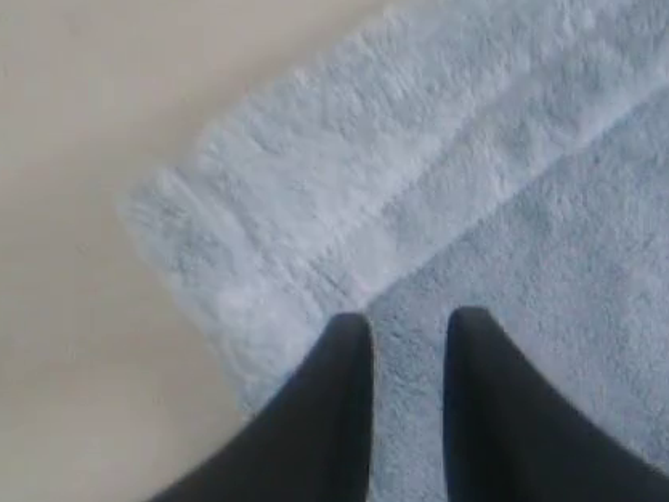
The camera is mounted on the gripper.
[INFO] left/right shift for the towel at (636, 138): right by 55 millimeters
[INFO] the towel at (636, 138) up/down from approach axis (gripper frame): up by 16 millimeters
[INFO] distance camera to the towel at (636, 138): 196 millimeters
